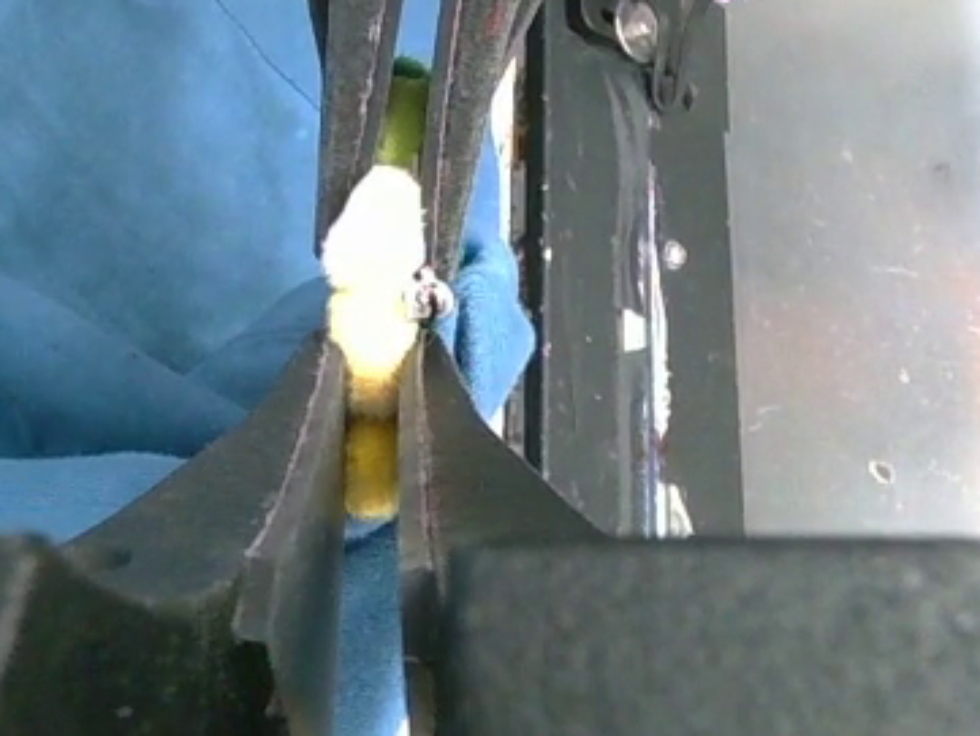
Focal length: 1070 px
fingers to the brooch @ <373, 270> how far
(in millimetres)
Approx. 19 mm
